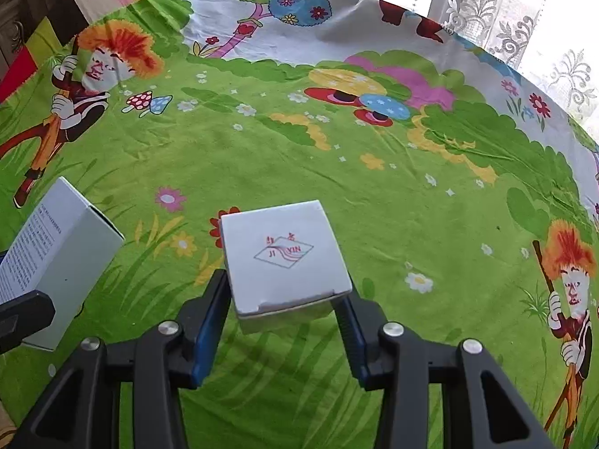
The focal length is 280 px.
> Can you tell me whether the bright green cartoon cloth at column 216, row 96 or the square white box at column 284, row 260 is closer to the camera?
The square white box
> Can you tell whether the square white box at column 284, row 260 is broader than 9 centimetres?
No
